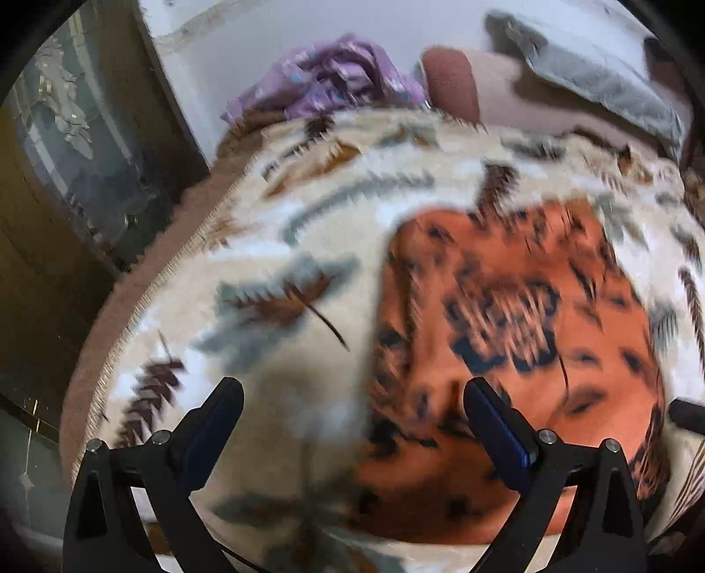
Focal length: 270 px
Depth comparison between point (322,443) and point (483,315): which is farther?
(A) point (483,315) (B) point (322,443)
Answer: (B)
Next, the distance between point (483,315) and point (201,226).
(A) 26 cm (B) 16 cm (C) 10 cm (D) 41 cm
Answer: (D)
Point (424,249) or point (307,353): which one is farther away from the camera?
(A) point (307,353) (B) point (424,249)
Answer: (A)
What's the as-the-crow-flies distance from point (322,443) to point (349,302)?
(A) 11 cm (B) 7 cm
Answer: (A)
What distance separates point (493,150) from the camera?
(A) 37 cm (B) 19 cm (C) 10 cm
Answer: (A)
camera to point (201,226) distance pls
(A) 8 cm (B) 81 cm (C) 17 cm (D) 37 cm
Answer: (D)
